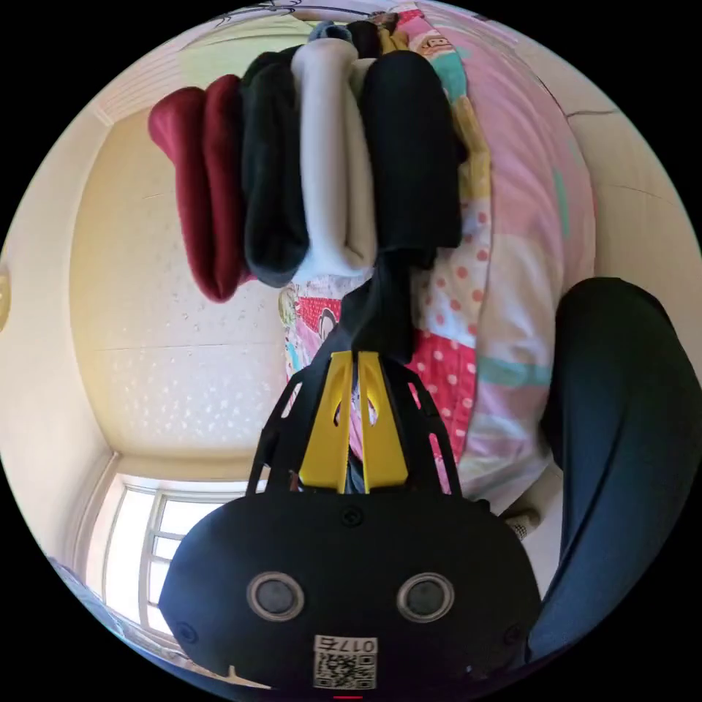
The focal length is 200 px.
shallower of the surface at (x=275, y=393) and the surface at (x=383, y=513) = surface at (x=383, y=513)
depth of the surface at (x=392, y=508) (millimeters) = 45
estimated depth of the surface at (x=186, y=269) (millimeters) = 1291
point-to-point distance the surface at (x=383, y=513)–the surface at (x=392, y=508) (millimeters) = 3
